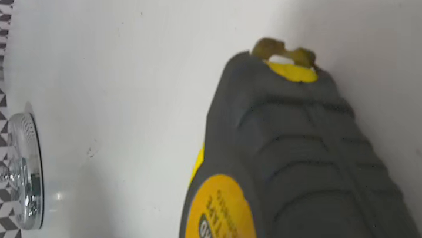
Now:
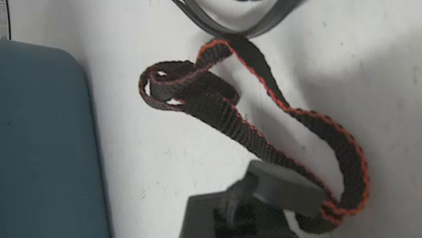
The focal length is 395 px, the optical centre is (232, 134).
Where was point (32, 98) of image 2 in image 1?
out of view
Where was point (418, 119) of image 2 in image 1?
out of view
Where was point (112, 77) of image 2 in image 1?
out of view
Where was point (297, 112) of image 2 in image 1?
out of view
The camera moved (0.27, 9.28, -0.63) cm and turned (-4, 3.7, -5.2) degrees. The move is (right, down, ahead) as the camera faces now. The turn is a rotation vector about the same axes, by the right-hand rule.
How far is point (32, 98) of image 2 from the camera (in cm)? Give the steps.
Match in image 1: out of view, so can't triangulate
Estimated depth ≈ 22.3 cm
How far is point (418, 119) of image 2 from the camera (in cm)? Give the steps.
Match in image 1: out of view, so can't triangulate
Estimated depth ≈ 8.9 cm
